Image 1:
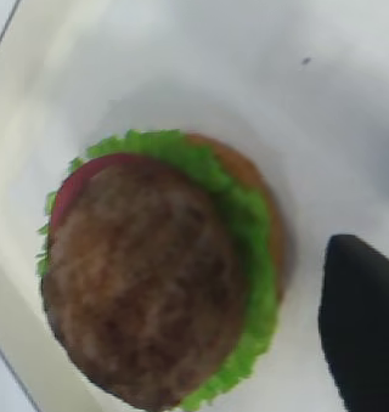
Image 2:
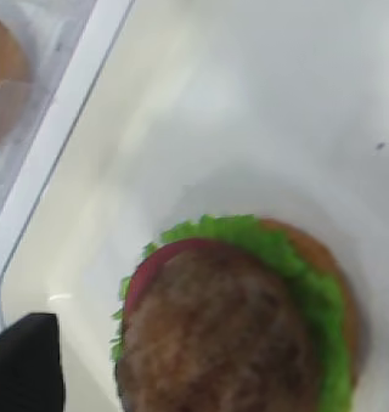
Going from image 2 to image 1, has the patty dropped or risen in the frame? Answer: Risen
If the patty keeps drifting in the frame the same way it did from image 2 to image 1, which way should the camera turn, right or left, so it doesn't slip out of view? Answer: Left
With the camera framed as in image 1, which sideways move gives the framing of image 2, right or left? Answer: Left
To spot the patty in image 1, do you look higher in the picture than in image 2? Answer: Yes
